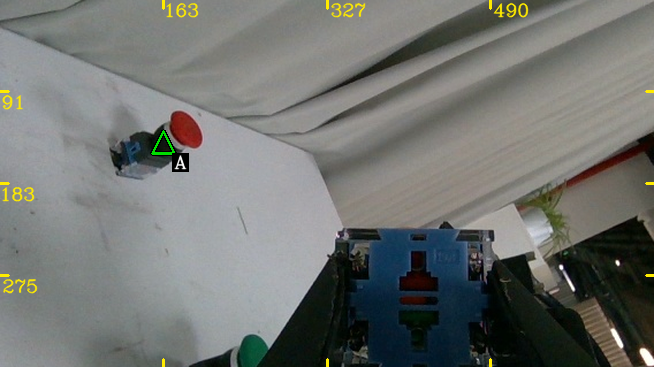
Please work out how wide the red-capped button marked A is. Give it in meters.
0.034
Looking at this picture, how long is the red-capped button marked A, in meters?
0.086
